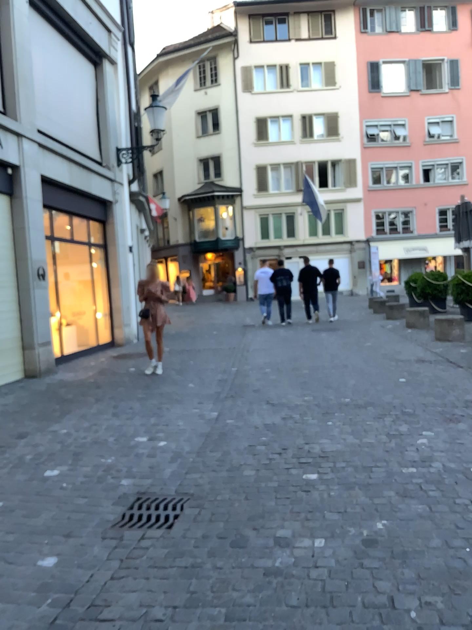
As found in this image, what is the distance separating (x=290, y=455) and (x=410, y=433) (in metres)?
1.04

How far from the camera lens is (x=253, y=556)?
251cm

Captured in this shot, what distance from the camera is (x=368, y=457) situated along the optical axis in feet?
12.3

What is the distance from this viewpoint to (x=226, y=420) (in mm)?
4922

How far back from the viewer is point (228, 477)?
11.8ft

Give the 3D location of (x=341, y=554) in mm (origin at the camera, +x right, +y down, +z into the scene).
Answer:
(501, 1151, 2475)

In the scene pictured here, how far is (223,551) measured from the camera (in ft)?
8.49

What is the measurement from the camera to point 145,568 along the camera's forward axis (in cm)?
249

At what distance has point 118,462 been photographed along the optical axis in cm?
401

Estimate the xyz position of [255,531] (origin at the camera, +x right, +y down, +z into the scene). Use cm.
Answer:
(11, 117, 276)

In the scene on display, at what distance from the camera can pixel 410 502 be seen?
2990 millimetres

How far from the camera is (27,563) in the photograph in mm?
2611

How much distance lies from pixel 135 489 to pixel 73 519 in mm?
490

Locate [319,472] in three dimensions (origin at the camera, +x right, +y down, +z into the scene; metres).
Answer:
(0.57, 1.10, 3.53)

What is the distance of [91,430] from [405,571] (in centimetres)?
327
